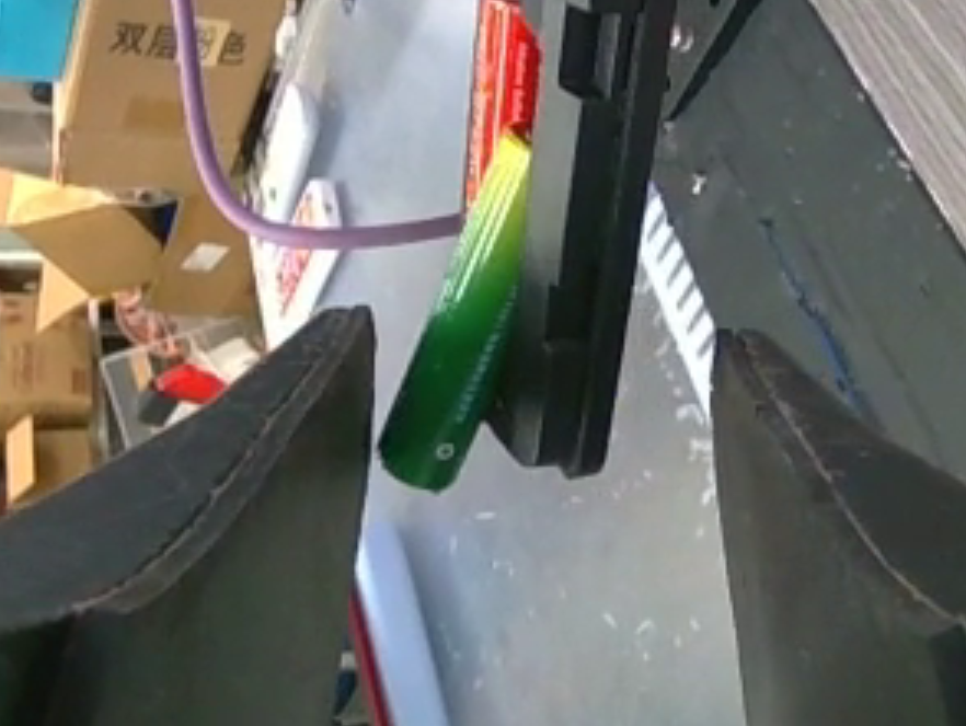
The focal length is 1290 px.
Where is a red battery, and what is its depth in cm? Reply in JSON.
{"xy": [504, 73], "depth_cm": 13.8}
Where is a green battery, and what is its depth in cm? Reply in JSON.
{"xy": [445, 395], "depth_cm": 13.7}
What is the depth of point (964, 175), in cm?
34.6
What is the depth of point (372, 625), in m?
0.652
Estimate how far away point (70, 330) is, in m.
3.566
